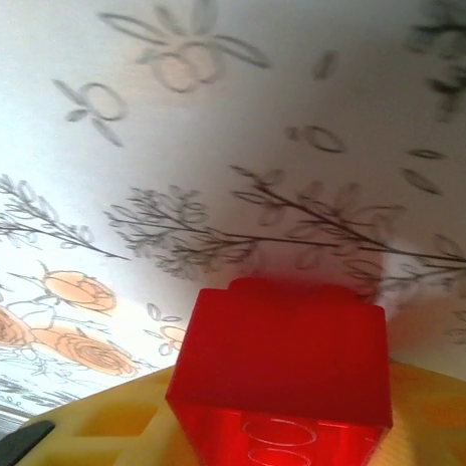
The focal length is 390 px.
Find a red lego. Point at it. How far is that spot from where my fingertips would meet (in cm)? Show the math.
Where the fingertips would meet: at (288, 374), depth ≈ 9.3 cm
Red lego: at (281, 378), depth ≈ 6.0 cm
Forward = object depth - fingertip depth = 6.0 - 9.3 = -3.3 cm
Right of the fingertips ≈ -0.1 cm
Down from the fingertips ≈ -1.2 cm
Total distance = √(forward² + right² + down²) = √((-3.3)² + (-0.1)² + (-1.2)²) = 3.5 cm
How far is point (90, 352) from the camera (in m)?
0.121
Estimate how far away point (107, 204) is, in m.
0.069
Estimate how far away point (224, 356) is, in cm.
6.3
